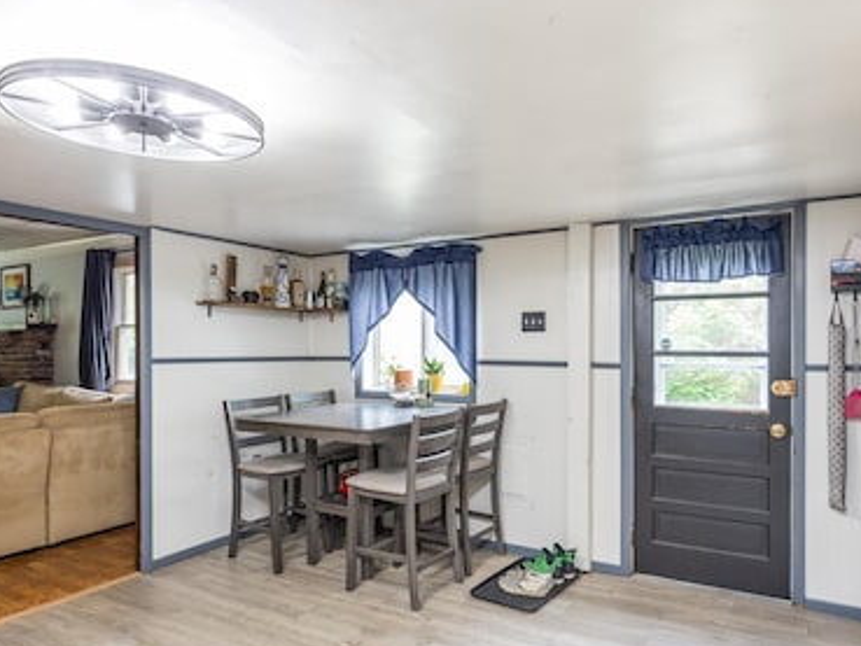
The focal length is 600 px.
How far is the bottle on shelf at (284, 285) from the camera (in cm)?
431.4
